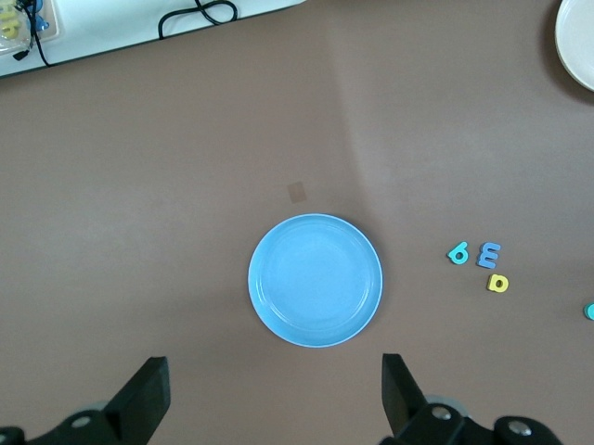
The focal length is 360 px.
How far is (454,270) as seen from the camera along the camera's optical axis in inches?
20.97

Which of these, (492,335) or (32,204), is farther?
(32,204)

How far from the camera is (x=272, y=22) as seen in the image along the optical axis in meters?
0.55

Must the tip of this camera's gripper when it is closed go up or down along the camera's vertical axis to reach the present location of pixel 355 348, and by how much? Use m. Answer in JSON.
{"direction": "down", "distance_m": 0.123}

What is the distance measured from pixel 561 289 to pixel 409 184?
10.53 inches

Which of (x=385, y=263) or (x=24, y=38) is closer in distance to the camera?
(x=385, y=263)

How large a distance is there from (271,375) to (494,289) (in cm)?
35.9

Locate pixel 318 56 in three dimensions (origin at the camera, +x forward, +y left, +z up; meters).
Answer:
(0.546, -0.029, 0.261)

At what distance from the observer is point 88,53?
0.58 metres

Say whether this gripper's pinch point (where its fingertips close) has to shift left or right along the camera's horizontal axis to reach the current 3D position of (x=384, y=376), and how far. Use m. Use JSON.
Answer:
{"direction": "right", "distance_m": 0.044}

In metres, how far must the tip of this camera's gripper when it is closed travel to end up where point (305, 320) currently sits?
0.39

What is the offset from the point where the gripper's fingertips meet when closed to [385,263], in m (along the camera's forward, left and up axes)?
(0.377, -0.139, 0.006)

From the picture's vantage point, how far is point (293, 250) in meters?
0.55

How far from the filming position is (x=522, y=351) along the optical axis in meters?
0.53

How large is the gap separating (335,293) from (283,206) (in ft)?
0.51

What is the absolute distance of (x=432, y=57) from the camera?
1.741 ft

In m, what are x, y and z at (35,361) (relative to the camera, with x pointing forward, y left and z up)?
(0.597, 0.443, -0.225)

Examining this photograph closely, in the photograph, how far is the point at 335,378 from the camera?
1.810 ft

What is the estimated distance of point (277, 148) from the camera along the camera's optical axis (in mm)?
554

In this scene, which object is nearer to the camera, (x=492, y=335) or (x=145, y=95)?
(x=492, y=335)

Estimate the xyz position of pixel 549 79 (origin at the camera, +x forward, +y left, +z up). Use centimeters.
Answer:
(51.6, -36.2, 21.4)

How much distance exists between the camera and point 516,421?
97mm

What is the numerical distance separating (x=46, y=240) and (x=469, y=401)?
71.7 cm

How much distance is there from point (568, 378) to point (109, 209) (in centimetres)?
74.5

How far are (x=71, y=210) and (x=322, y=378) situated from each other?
48.7 centimetres
